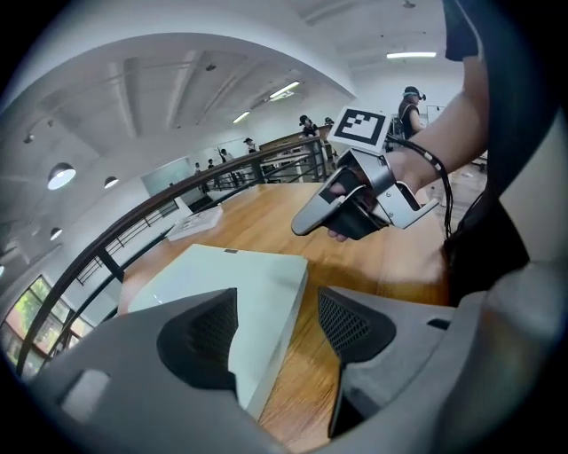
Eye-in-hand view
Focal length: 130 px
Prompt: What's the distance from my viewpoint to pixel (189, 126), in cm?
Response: 463.3 centimeters.

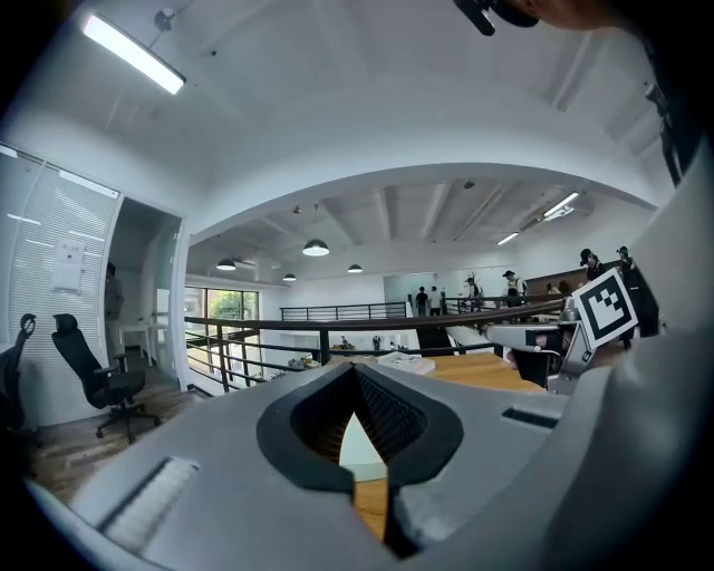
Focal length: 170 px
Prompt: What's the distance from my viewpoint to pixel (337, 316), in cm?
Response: 737.9 centimeters.

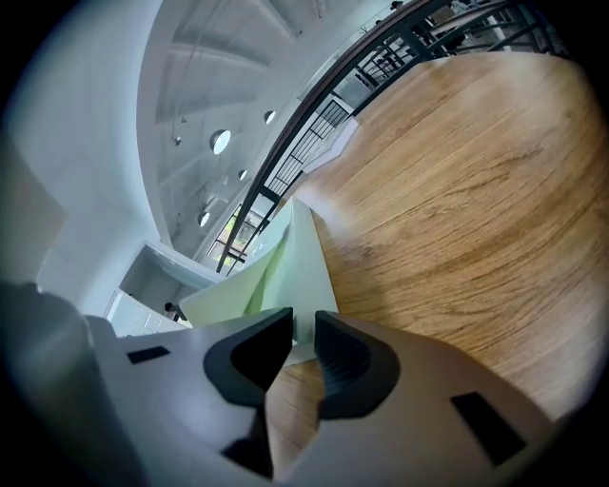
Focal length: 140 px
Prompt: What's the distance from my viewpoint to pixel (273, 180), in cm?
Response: 702.6 centimeters.

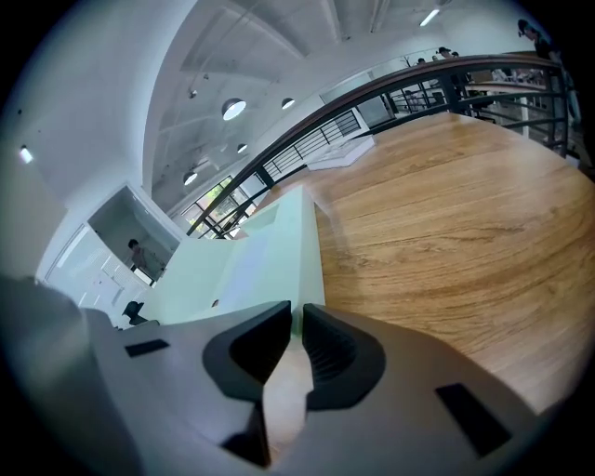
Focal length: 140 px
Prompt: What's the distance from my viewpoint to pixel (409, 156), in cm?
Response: 25.3 centimeters.

